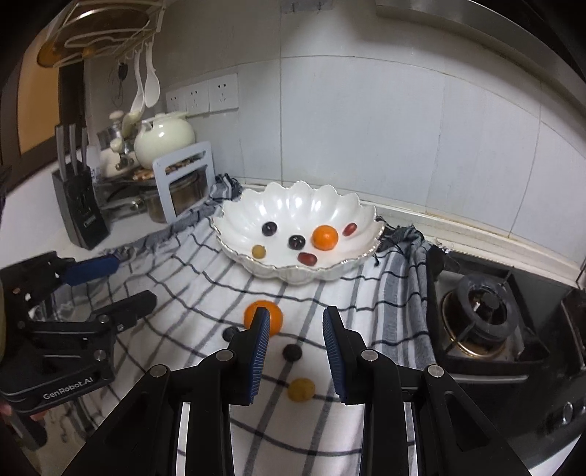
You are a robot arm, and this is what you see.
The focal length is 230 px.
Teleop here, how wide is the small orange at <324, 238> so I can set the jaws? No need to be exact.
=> 44 millimetres
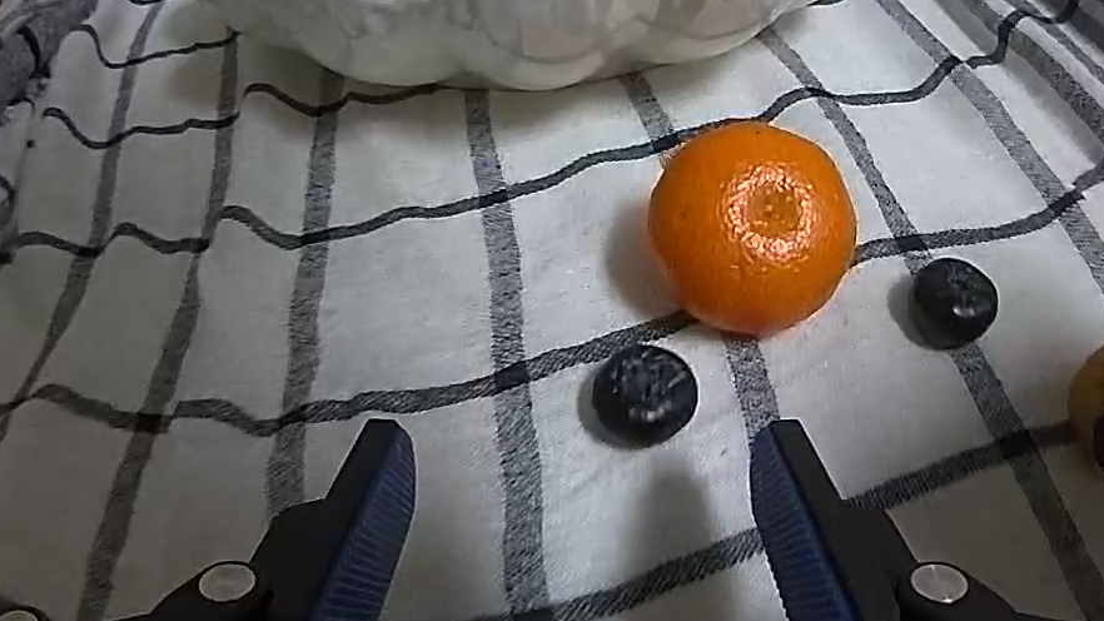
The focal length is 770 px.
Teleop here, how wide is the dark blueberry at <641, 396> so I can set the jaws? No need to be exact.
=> 21 millimetres
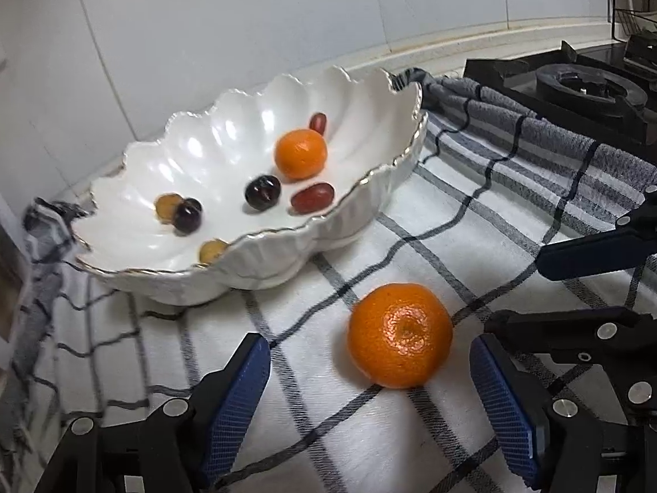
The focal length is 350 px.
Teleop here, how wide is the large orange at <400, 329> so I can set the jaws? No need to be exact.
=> 45 millimetres
